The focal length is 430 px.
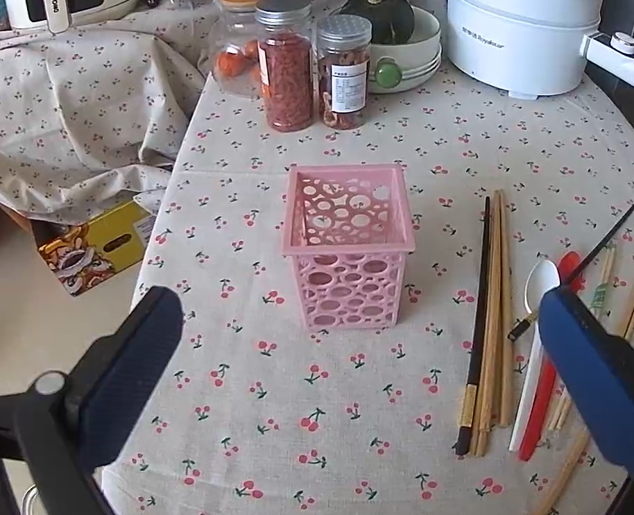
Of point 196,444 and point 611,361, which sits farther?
point 196,444

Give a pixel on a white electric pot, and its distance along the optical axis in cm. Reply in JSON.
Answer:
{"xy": [524, 19], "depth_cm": 40.1}

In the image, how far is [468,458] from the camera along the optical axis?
251 mm

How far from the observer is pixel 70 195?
61.4cm

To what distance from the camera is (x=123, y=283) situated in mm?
740

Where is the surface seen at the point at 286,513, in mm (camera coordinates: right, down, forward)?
(-23, 167, 239)

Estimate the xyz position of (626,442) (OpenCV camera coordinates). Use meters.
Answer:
(0.058, 0.041, 0.062)

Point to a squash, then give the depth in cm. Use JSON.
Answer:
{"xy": [395, 37], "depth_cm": 46.5}

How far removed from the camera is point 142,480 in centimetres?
25.1

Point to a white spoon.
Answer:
[534, 339]

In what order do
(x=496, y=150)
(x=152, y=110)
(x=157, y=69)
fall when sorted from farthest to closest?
(x=152, y=110), (x=157, y=69), (x=496, y=150)

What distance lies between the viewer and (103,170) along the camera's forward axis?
2.068 feet

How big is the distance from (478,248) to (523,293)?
0.060 metres

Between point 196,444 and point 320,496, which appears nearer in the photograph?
point 320,496

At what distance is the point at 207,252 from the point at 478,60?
0.410m

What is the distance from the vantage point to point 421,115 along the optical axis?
48.2 centimetres

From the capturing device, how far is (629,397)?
6.4cm

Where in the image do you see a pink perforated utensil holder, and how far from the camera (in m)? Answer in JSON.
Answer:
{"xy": [347, 248], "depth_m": 0.243}

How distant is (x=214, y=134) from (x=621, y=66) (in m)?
0.505

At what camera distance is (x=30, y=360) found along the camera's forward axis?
25.02 inches

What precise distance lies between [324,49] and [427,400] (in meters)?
0.341
